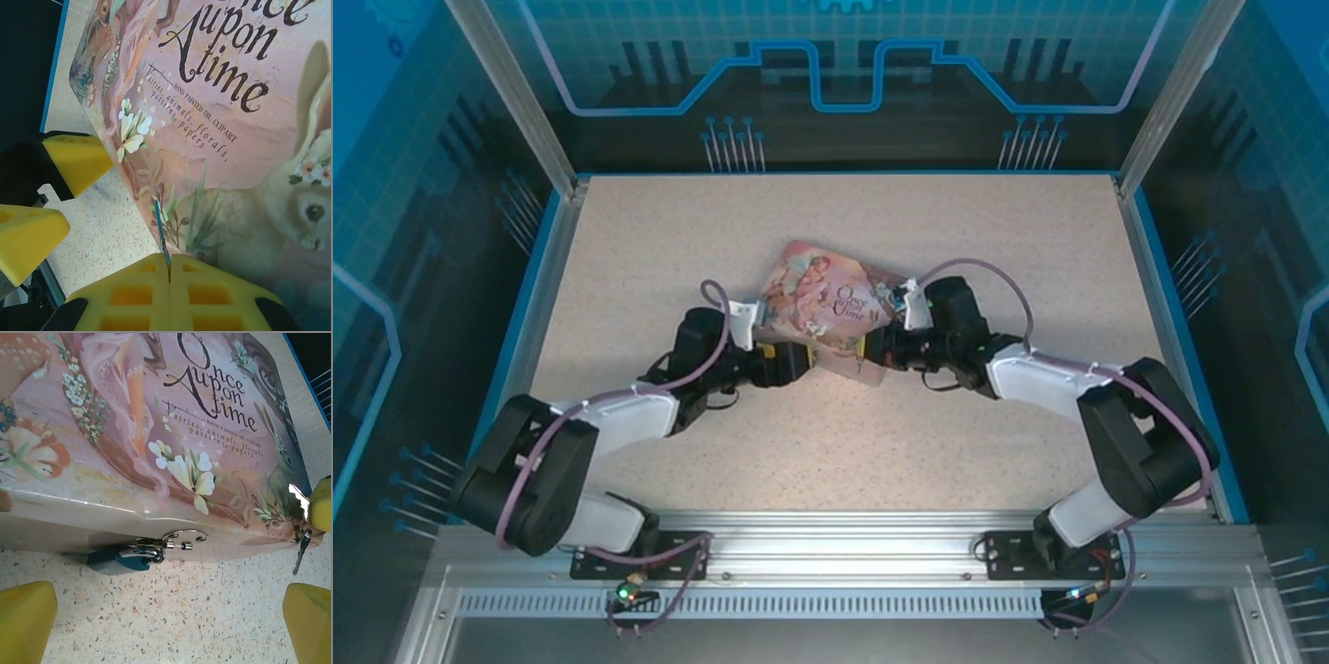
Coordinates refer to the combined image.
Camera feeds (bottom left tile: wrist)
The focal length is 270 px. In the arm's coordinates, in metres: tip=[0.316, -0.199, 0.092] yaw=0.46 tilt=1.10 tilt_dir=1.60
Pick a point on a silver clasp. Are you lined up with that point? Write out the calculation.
Silver clasp: pixel (164, 539)
Where the gripper would land, going straight down: (79, 609)
Gap right in the image ≈ 0.007 m
Gap up in the image ≈ 0.025 m
Image right, in the arm's axes = (cos(yaw), sin(yaw)) = (cos(0.46), sin(0.46)) = (0.896, 0.444)
Image up, in the arm's axes = (-sin(yaw), cos(yaw)) = (-0.444, 0.896)
Move = gap right × image right + gap up × image up = 0.007 × (0.896, 0.444) + 0.025 × (-0.444, 0.896) = (-0.005, 0.026) m
Target = tip + move = (0.316, -0.199) + (-0.005, 0.026) = (0.311, -0.173) m
Distance to move = √((-0.005)² + 0.026²) = 0.026 m
Lined up (within 0.02 m)? 0.026 ≥ 0.02, so no
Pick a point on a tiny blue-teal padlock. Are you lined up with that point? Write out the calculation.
Tiny blue-teal padlock: pixel (115, 561)
Where the gripper would land, going straight down: (79, 609)
Gap right in the image ≈ -0.001 m
Gap up in the image ≈ 0.019 m
Image right, in the arm's axes = (cos(yaw), sin(yaw)) = (cos(0.46), sin(0.46)) = (0.896, 0.444)
Image up, in the arm's axes = (-sin(yaw), cos(yaw)) = (-0.444, 0.896)
Move = gap right × image right + gap up × image up = -0.001 × (0.896, 0.444) + 0.019 × (-0.444, 0.896) = (-0.009, 0.017) m
Target = tip + move = (0.316, -0.199) + (-0.009, 0.017) = (0.307, -0.182) m
Distance to move = √((-0.009)² + 0.017²) = 0.019 m
Lined up (within 0.02 m)? 0.019 < 0.02, so yes
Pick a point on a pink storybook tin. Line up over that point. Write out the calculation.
Pink storybook tin: pixel (151, 436)
Where the gripper would land, going straight down: (79, 609)
Gap right in the image ≈ -0.013 m (as if seen from straight overhead; perspective puts the point's pixel right of the landing spot)
Gap up in the image ≈ 0.059 m
Image right, in the arm's axes = (cos(yaw), sin(yaw)) = (cos(0.46), sin(0.46)) = (0.896, 0.444)
Image up, in the arm's axes = (-sin(yaw), cos(yaw)) = (-0.444, 0.896)
Move = gap right × image right + gap up × image up = -0.013 × (0.896, 0.444) + 0.059 × (-0.444, 0.896) = (-0.038, 0.047) m
Target = tip + move = (0.316, -0.199) + (-0.038, 0.047) = (0.278, -0.152) m
Distance to move = √((-0.038)² + 0.047²) = 0.060 m
Already lined up (within 0.02 m)? 0.060 ≥ 0.02, so no
